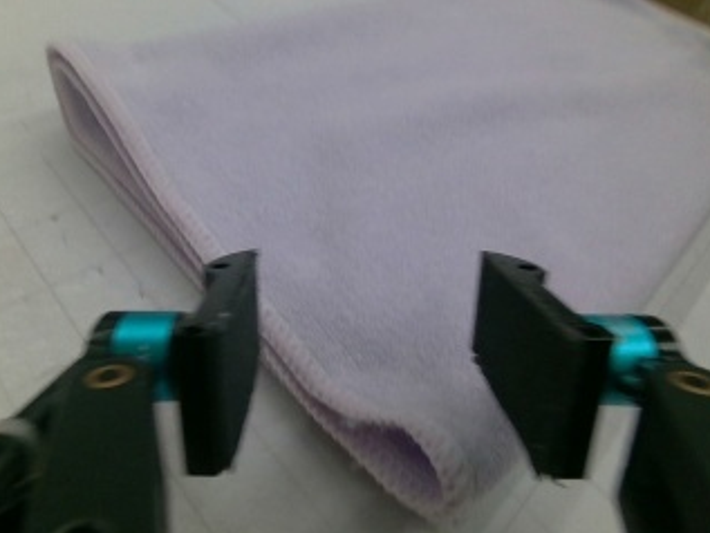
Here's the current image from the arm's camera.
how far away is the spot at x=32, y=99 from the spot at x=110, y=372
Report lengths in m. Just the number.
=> 0.158
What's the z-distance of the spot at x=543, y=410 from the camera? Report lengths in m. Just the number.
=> 0.078
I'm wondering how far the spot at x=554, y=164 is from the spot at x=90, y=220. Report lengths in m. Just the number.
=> 0.174
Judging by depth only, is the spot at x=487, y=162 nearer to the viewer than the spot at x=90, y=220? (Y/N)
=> N
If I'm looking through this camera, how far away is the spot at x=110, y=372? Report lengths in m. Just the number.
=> 0.063
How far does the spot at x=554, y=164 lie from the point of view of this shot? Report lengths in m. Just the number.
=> 0.202
